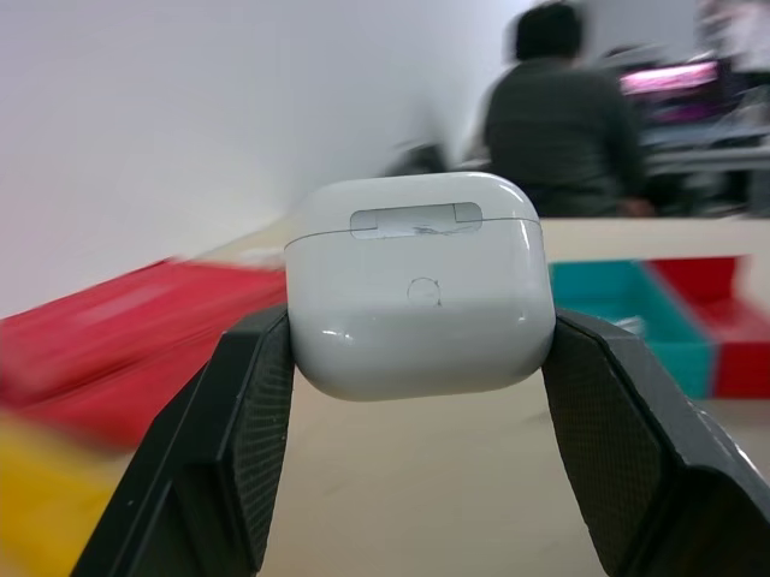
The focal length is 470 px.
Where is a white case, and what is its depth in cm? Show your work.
Location: (418, 273)
Endpoints: (289, 297), (547, 274)
Span in the image = sqrt((547 - 289)^2 + (297 - 274)^2) = 259 px
True span ≈ 5.2 cm
Distance from the camera = focal length * true span / span in the image = 470 * 5.2 / 259 = 9.4 cm
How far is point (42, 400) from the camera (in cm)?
30.3
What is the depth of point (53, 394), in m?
0.30
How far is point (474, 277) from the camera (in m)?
0.09
